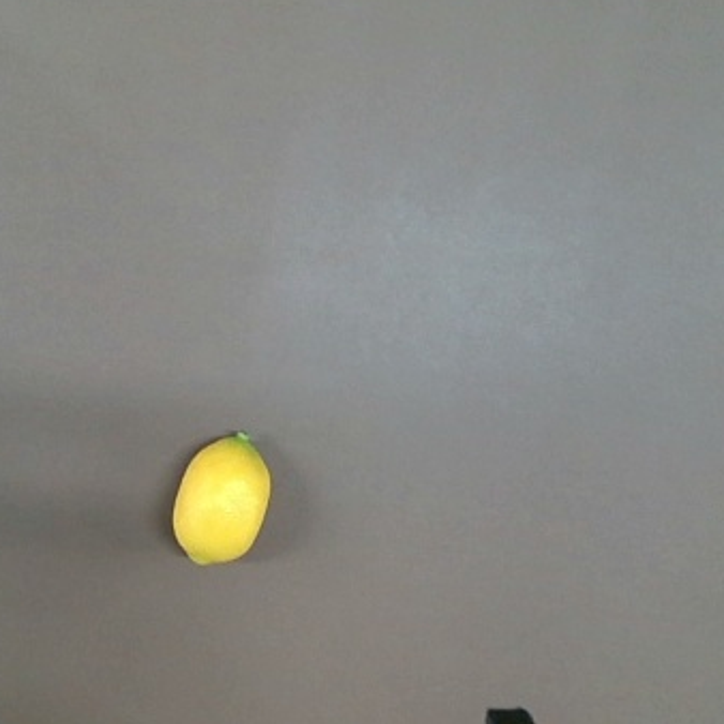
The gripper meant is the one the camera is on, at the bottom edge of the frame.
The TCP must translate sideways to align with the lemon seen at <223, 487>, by 3cm to the left.
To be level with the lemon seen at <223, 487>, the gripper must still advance 38cm.
